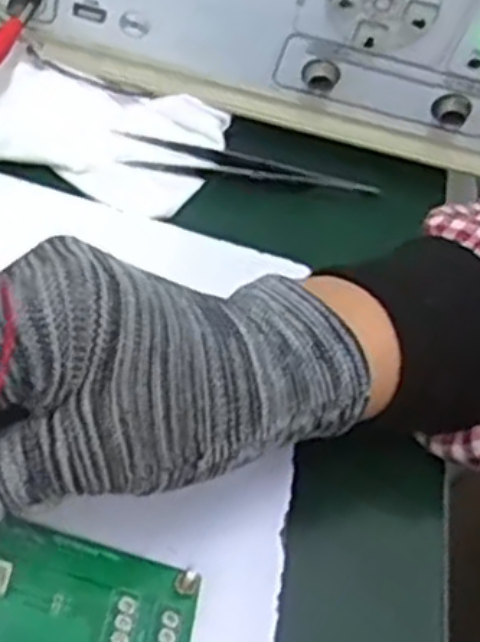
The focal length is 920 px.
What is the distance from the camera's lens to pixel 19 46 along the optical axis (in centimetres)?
37.4

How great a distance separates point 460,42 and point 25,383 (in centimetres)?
24.5

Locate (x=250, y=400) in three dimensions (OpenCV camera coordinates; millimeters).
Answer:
(2, 21, 262)

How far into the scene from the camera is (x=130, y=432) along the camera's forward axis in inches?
9.71

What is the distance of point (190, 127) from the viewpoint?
408 mm

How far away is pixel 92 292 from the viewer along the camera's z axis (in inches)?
9.35

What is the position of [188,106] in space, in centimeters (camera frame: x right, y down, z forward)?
(-2.3, -9.7, 40.8)

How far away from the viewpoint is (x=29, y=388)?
24.1 cm

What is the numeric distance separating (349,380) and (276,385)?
2.7 centimetres

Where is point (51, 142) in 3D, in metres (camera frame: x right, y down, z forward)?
(-0.081, -0.076, 0.381)

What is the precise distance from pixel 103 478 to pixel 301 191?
0.199 metres

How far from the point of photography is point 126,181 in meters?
0.387

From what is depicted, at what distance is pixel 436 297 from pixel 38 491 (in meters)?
0.163

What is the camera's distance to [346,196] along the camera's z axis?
16.27 inches

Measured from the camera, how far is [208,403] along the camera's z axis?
25.4 cm

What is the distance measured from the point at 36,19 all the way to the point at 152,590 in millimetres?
247

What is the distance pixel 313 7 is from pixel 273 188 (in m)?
0.079

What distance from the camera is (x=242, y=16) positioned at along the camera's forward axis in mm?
446
